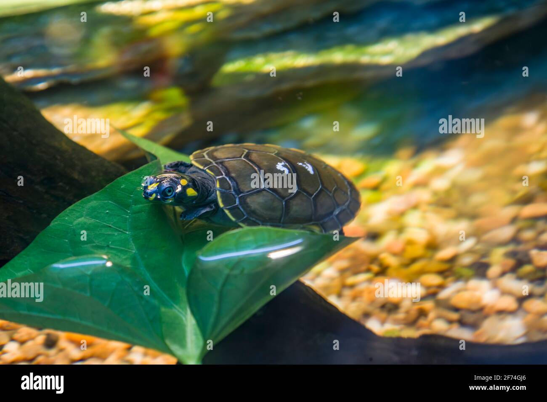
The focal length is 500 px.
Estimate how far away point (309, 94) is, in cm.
21.0
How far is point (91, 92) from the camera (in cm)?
20.8
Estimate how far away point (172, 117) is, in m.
0.20
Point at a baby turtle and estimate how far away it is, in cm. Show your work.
Location: (257, 188)
Opposite edges: (146, 178), (357, 196)
Size in pixels = √((357 − 146)² + (196 − 178)²) = 212 px
Real size ≈ 6.0 cm
Distance from the camera = focal length × real size ÷ size in pixels = 500 × 6.0 ÷ 212 = 14.2 cm
